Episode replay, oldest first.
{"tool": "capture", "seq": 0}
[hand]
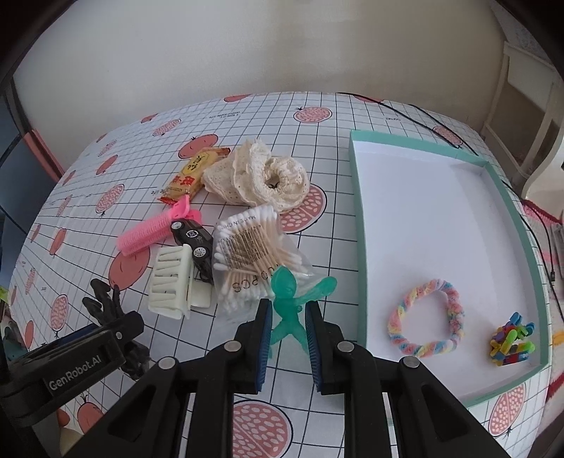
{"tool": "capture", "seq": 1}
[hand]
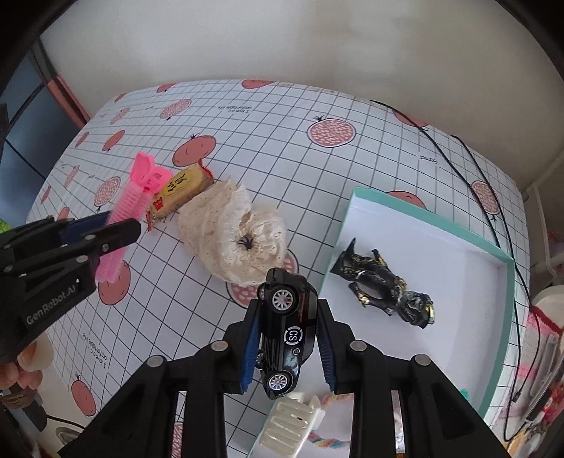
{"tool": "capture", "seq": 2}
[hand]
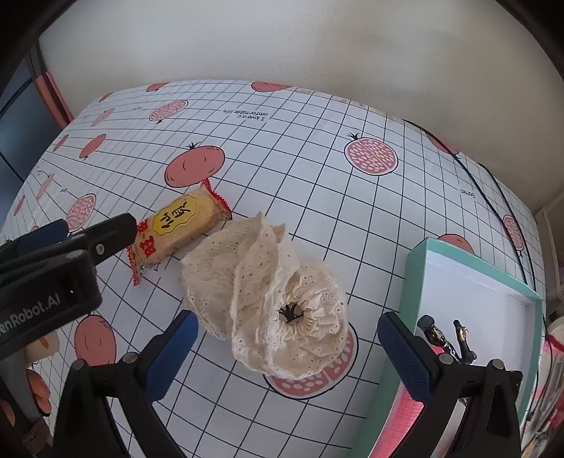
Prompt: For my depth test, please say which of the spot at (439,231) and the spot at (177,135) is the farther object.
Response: The spot at (177,135)

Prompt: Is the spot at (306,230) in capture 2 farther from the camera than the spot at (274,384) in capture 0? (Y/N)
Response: Y

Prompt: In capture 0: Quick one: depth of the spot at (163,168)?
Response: 261 mm

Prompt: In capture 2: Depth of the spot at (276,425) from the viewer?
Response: 111 mm

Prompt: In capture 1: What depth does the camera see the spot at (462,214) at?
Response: 192 mm

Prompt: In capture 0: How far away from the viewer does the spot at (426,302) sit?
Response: 145 mm

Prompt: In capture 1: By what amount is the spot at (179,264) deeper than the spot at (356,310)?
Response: 32 mm

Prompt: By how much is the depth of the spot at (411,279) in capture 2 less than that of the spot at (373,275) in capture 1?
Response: 33 mm

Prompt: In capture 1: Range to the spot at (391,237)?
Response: 198 mm

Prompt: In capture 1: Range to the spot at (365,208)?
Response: 211 mm

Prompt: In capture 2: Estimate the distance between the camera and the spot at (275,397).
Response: 120 mm

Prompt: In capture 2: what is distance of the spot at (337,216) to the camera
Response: 178 mm

